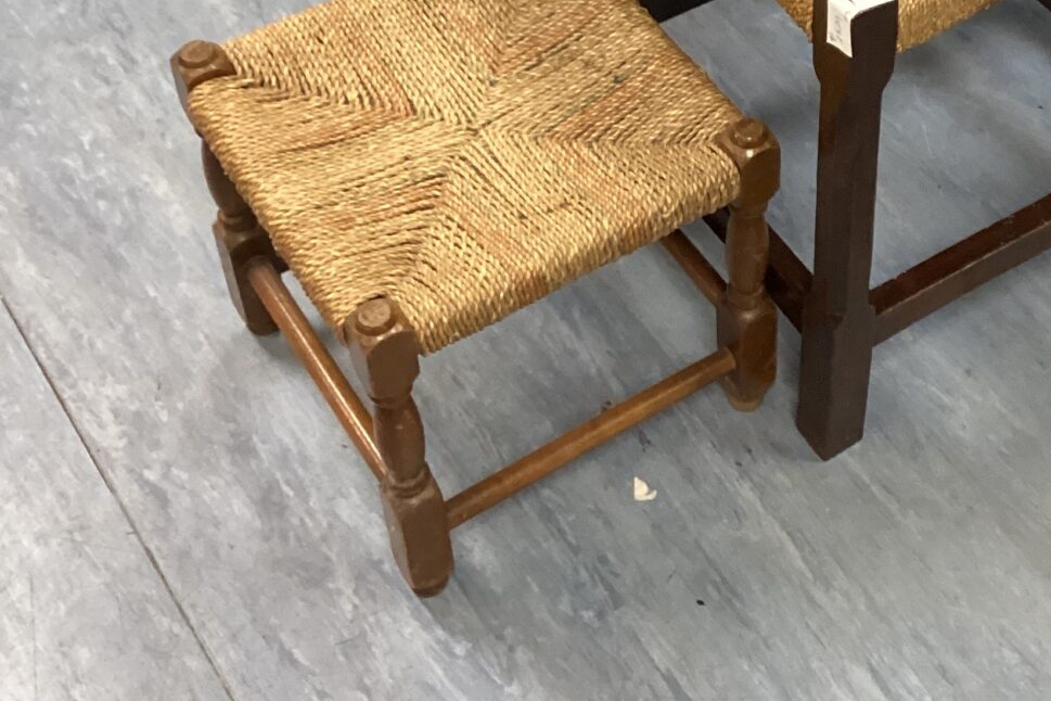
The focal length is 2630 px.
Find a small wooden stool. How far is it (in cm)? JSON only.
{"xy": [471, 189], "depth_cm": 159.1}
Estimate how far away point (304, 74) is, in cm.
165.6
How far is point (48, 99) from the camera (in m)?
2.023
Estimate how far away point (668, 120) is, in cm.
163.1
